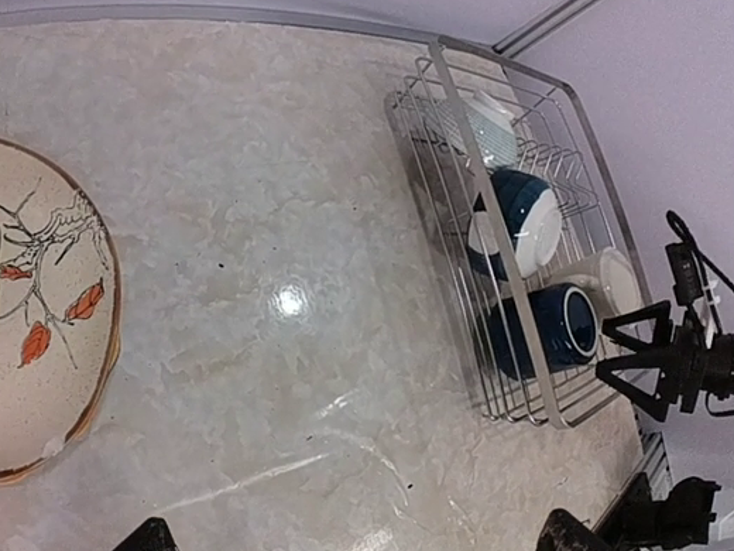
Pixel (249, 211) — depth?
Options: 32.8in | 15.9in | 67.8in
15.9in
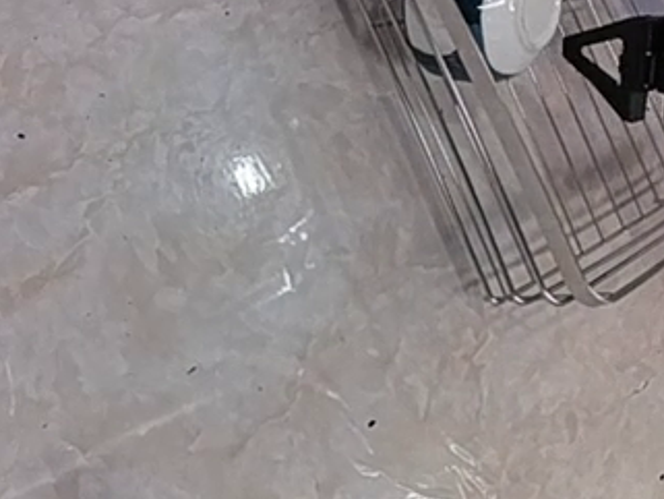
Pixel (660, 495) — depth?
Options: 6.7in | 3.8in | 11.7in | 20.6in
20.6in
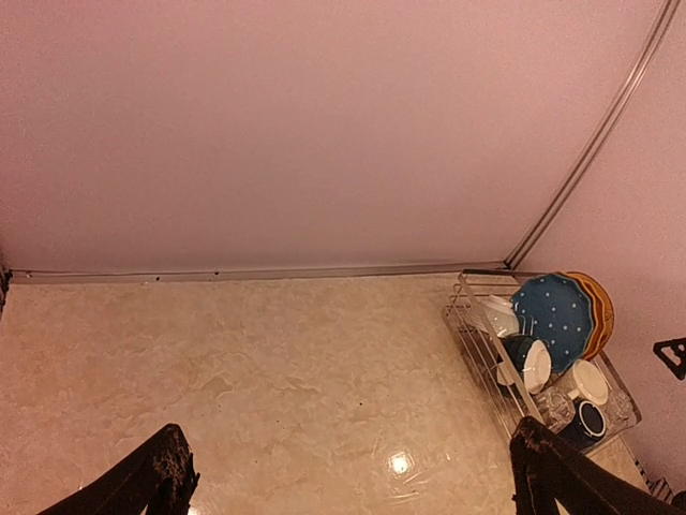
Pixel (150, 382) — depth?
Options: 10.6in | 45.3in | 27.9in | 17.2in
17.2in
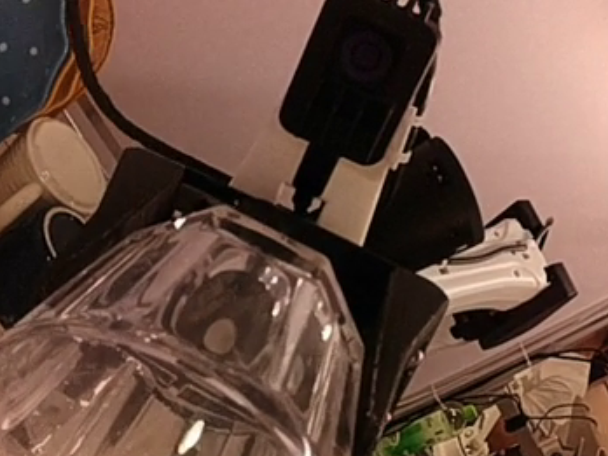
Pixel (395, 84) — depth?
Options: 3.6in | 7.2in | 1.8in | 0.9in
7.2in
